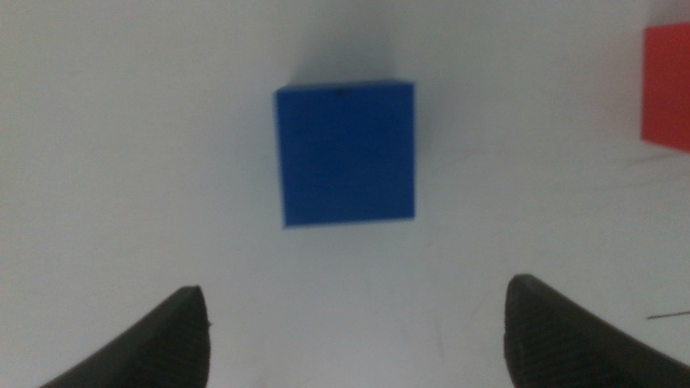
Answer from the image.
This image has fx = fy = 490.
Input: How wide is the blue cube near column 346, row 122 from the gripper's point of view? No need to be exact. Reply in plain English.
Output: The real width of the blue cube near column 346, row 122 is roughly 5 cm.
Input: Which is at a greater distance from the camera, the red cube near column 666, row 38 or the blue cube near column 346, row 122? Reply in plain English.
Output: Of the pair the red cube near column 666, row 38 and the blue cube near column 346, row 122, the one farther out is the red cube.
